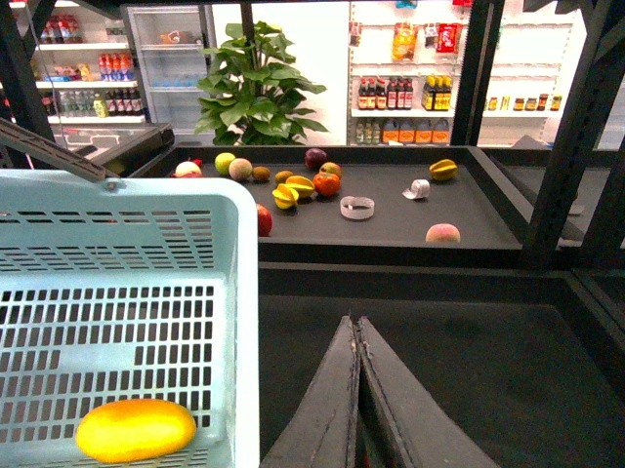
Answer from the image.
What planar move lines the claw up with the mango, no forward motion?
The end effector points straight at the mango after shifting 18.9 cm left and 29.3 cm down.

Give the horizontal offset in the image from the fingertips to the basket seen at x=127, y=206.
I need to move sideways to line up with the basket, and the move is 18.3 cm left.

If the gripper moves 10 cm in the direction it points, is it still short of the mango, or not? Answer yes or no.
Yes.

